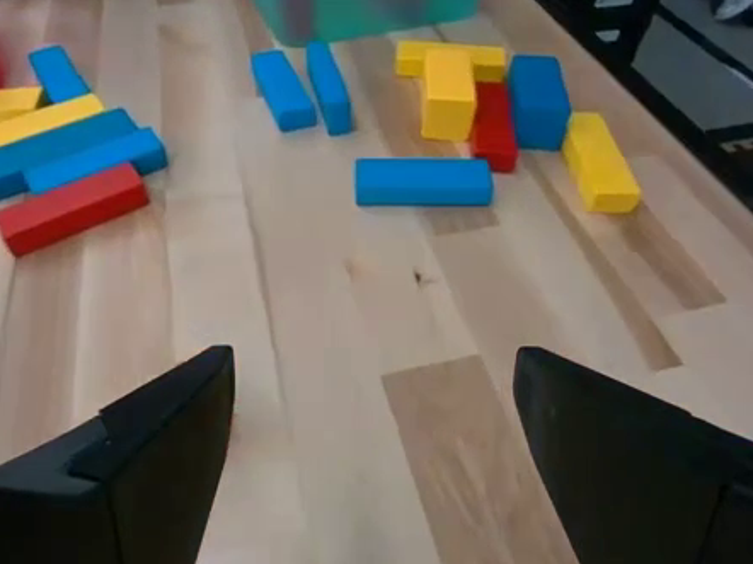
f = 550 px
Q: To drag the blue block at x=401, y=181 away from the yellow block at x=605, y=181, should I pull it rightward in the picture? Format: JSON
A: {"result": "no"}
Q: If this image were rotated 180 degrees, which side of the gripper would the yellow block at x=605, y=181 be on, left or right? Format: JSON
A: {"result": "left"}
